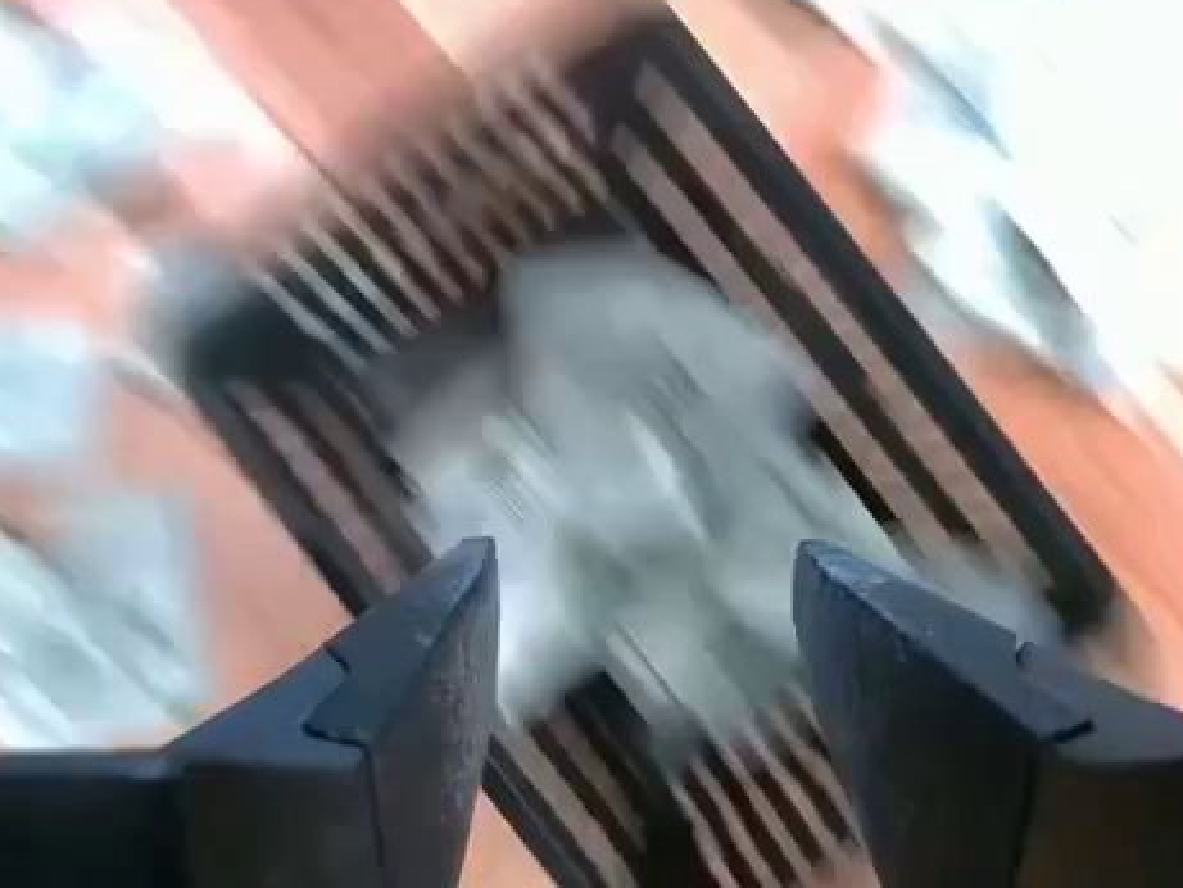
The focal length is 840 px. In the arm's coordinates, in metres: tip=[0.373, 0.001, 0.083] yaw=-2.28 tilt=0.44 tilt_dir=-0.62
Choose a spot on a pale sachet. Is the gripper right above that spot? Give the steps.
Pale sachet: at (629, 519)
Going straight down, the gripper lands at: (638, 536)
Error right in the picture ≈ -0.002 m
Error up in the picture ≈ 0.004 m
Picture right, in the arm's axes = (cos(yaw), sin(yaw)) = (cos(-2.28), sin(-2.28)) = (-0.651, -0.759)
Picture up, in the arm's axes = (-sin(yaw), cos(yaw)) = (0.759, -0.651)
Move = error right × picture right + error up × picture up = -0.002 × (-0.651, -0.759) + 0.004 × (0.759, -0.651) = (0.004, -0.001) m
Target = tip + move = (0.373, 0.001) + (0.004, -0.001) = (0.377, 0.000) m
Length of the move = √(0.004² + (-0.001)²) = 0.004 m
Lined up (within 0.02 m)? 0.004 < 0.02, so yes
